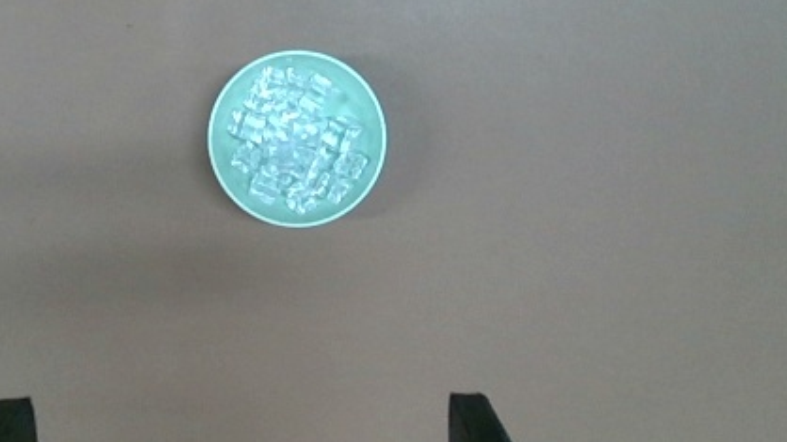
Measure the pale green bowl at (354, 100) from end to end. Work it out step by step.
True size ≈ 13.7 cm
Opposite edges: (208, 139), (386, 139)
Size in the image = 386 − 208 = 178 px
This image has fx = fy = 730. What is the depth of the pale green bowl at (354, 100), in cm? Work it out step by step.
Depth = focal length × true size / size in the image = 730 × 13.7 / 178 = 56.2 cm
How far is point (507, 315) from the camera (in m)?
0.615
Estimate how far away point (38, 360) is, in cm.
63.7
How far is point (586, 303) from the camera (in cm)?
61.1
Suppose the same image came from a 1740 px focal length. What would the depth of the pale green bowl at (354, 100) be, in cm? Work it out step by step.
Depth = focal length × true size / size in the image = 1740 × 13.7 / 178 = 133.9 cm
